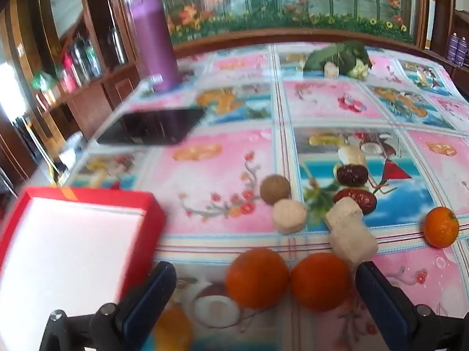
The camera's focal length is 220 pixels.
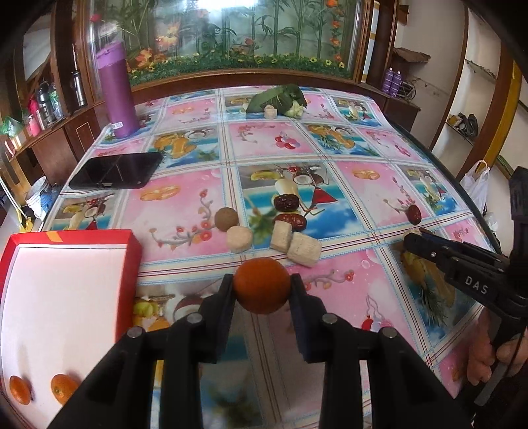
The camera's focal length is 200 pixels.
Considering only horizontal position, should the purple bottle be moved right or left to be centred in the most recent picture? right
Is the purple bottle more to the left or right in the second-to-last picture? left
